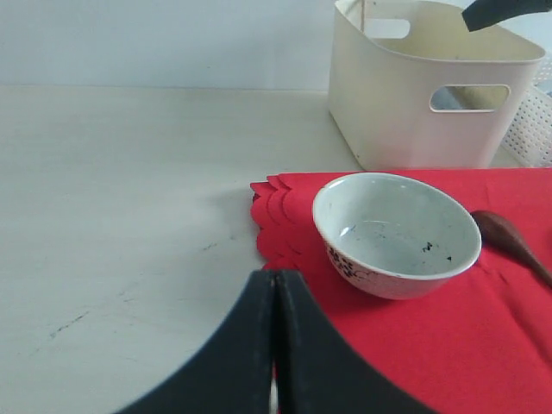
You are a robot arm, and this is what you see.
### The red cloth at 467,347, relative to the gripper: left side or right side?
Right

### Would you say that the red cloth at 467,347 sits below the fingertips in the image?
Yes

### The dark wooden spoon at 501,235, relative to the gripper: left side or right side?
Right

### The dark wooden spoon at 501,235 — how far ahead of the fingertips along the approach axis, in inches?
About 8.8 inches

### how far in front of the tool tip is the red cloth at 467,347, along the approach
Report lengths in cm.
About 13.0 centimetres

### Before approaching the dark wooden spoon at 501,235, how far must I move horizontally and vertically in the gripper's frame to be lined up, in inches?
Right: 7.4 inches; down: 3.6 inches

